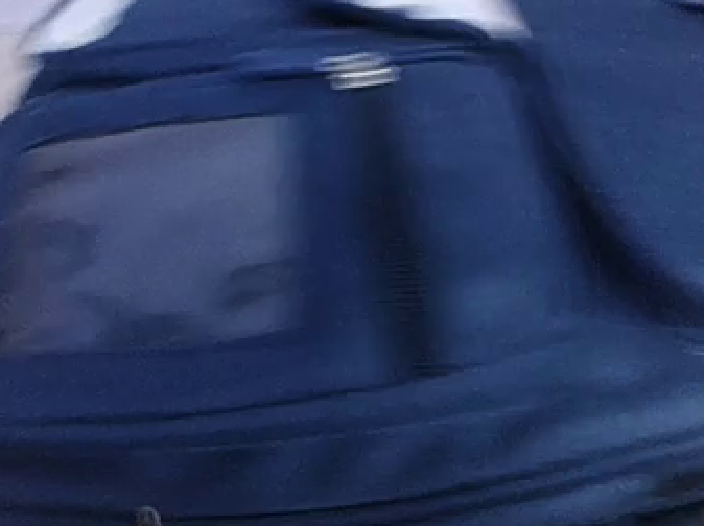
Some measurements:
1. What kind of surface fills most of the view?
Dark blue fabric
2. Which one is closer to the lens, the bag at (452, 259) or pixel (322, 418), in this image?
pixel (322, 418)
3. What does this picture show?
It is a blurry close-up of a dark blue fabric item, apparently a bag, with a greyish rectangular panel on the left.
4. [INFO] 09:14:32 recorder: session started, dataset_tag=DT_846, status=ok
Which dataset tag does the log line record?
The dataset tag is DT_846.
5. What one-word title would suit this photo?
Bag
